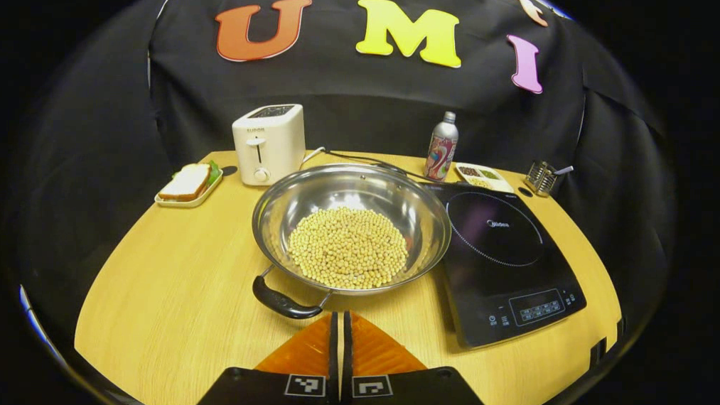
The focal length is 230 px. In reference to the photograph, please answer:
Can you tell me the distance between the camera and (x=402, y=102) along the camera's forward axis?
0.683 metres

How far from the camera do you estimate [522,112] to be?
0.640 metres

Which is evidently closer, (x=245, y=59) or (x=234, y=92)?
(x=245, y=59)

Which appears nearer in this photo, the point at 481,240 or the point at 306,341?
the point at 306,341

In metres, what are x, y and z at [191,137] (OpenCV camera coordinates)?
(-0.603, -0.286, 0.630)

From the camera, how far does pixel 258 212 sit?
290 millimetres

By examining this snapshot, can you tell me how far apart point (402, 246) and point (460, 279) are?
115 mm

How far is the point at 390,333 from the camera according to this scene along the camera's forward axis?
0.738 feet

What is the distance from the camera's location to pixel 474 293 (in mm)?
228

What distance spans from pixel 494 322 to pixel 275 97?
81.3cm

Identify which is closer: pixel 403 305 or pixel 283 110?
pixel 403 305

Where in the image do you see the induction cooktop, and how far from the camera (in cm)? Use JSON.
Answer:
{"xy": [505, 259], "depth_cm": 27.4}

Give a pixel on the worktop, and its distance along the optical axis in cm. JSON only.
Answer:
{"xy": [178, 295], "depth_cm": 21.9}

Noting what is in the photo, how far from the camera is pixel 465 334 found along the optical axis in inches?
7.20

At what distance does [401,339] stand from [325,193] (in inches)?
11.63

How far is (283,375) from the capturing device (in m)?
0.059

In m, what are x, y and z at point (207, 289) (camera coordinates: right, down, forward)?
(-0.210, 0.132, 0.240)

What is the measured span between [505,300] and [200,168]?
25.68 inches

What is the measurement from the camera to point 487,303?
0.215 m
